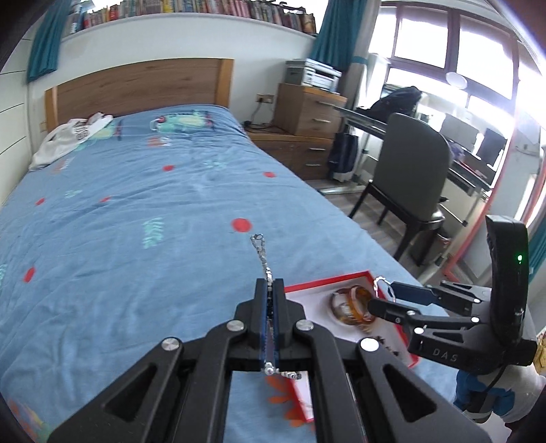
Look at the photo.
sensor-to-point (115, 212) distance ... 0.4 metres
camera-to-point (400, 168) distance ... 0.9 metres
point (219, 127) or point (238, 107) in front ... Point (219, 127)
camera-to-point (415, 251) distance ... 1.2 metres
point (332, 113) depth ... 1.5 metres
depth to point (348, 205) ... 1.7 metres
